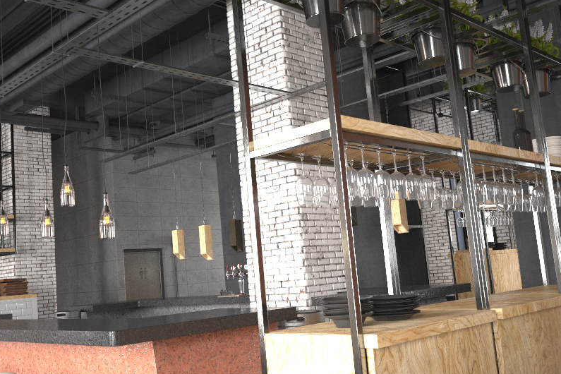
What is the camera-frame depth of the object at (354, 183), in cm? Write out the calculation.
Edges: (350, 160), (357, 206)
Real size across the line of sight ~ 27.1 cm
Size in the image = sqrt((357 - 350)**2 + (206 - 160)**2) = 47 px
Focal length ~ 630 px
Depth = focal length * real size / size in the image = 630 * 27.1 / 47 = 363.3 cm
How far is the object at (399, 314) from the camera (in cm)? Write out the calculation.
Edges: (373, 312), (420, 312)
Real size across the line of sight ~ 25.4 cm
Size in the image = 420 - 373 = 47 px
Depth = focal length * real size / size in the image = 630 * 25.4 / 47 = 340.5 cm
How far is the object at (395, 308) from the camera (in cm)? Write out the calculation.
Edges: (373, 309), (415, 308)
Real size across the line of sight ~ 22.9 cm
Size in the image = sqrt((415 - 373)**2 + (309 - 308)**2) = 42 px
Depth = focal length * real size / size in the image = 630 * 22.9 / 42 = 343.5 cm
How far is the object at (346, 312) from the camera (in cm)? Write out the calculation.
Edges: (323, 313), (372, 308)
Real size across the line of sight ~ 24.9 cm
Size in the image = sqrt((372 - 323)**2 + (313 - 308)**2) = 49 px
Depth = focal length * real size / size in the image = 630 * 24.9 / 49 = 320.1 cm
